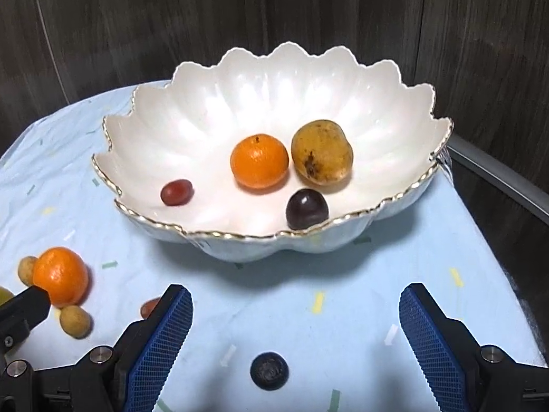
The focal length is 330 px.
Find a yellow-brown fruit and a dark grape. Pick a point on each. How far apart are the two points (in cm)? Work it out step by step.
Yellow-brown fruit: at (321, 151), depth ≈ 23.7 cm
Dark grape: at (306, 208), depth ≈ 21.7 cm
Offset in the image plane ≈ 4.3 cm
Depth offset = 23.7 − 21.7 = 2.0 cm
Straight-line distance = √(offset in the image plane² + depth offset²) = √(4.3² + 2.0²) = 4.7 cm
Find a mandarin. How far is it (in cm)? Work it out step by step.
Position in the image: (260, 161)
Edges: (250, 135), (269, 191)
Apparent span = √((269 − 250)² + (191 − 135)²) = 59 px
Real span ≈ 4.6 cm
Depth = focal length × real span / apparent span = 330 × 4.6 / 59 = 25.7 cm
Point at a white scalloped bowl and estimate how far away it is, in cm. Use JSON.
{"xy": [290, 89], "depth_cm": 35.1}
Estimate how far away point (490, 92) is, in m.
0.331
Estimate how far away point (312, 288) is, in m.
0.203
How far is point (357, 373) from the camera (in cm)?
15.9
